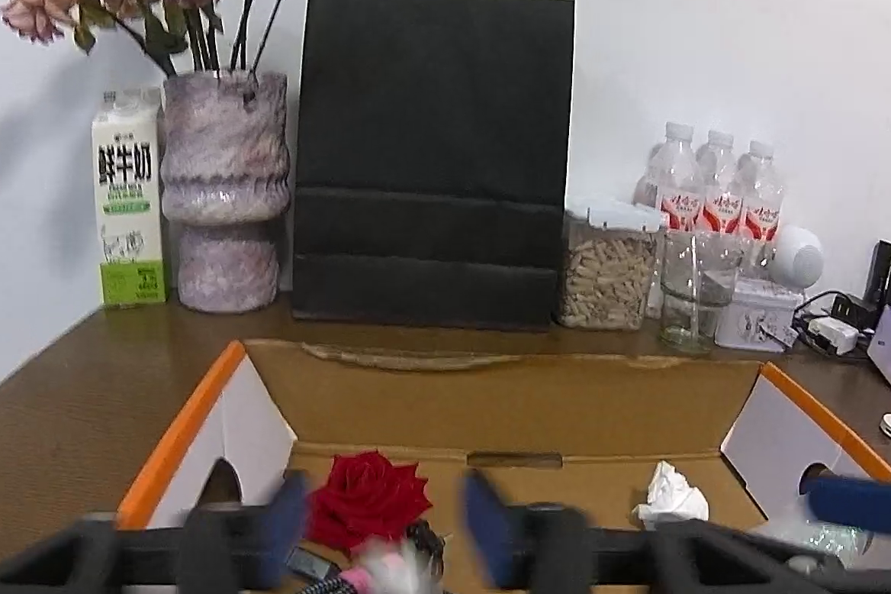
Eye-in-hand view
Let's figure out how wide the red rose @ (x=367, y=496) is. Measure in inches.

1.9 in

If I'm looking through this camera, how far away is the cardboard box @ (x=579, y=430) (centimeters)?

32.8 cm

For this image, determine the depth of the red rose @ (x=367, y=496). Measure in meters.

0.253 m

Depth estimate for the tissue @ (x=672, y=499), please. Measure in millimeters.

262 mm

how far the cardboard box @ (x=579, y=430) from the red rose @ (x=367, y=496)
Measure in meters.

0.147 m

